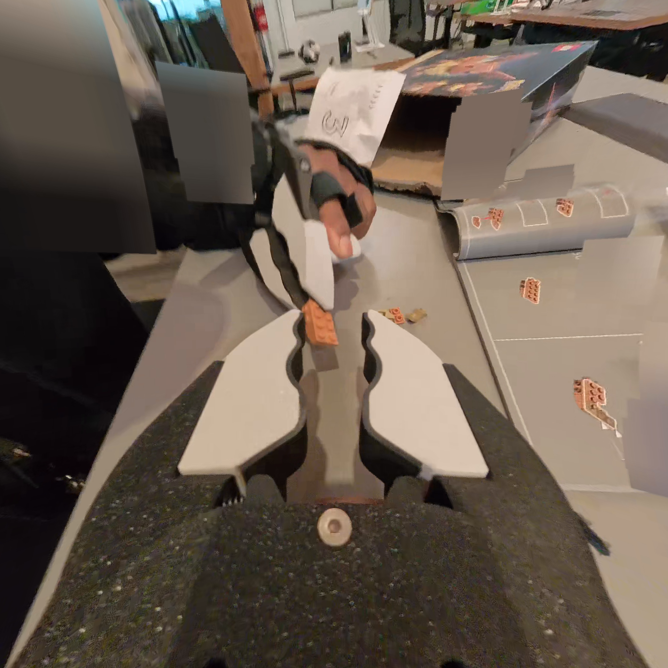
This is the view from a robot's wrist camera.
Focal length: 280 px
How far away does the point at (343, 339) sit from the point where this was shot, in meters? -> Looks like 0.226 meters.
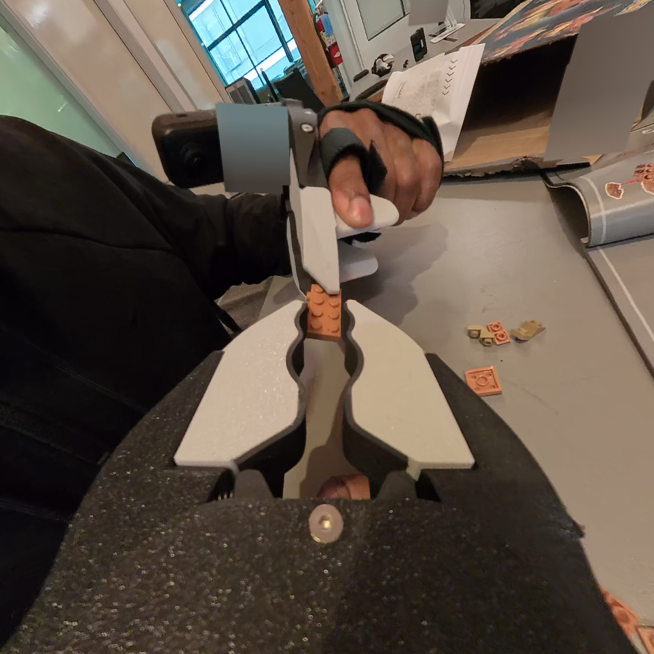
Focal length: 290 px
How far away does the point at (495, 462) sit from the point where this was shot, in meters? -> Looks like 0.065 meters.
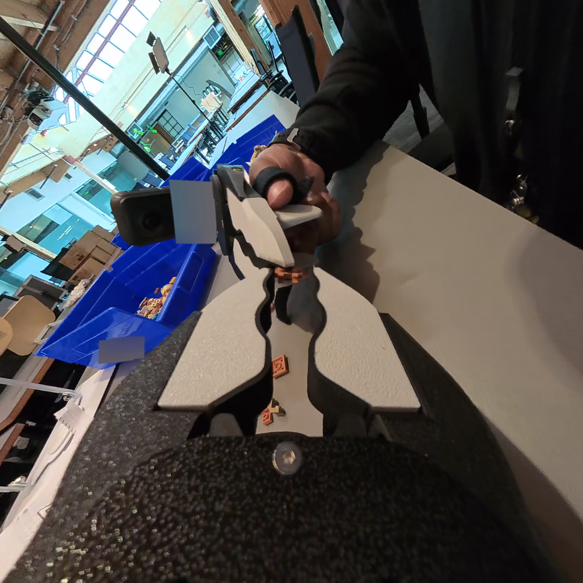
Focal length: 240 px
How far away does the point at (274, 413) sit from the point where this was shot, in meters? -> Looks like 0.187 meters.
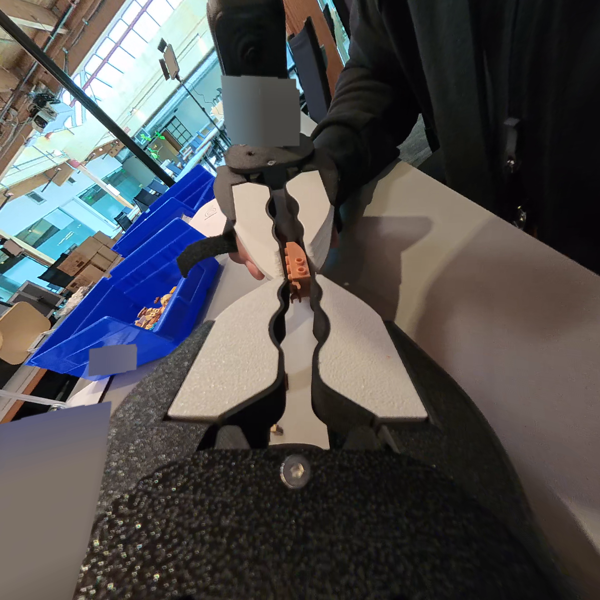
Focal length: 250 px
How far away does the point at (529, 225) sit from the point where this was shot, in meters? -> Looks like 0.175 meters.
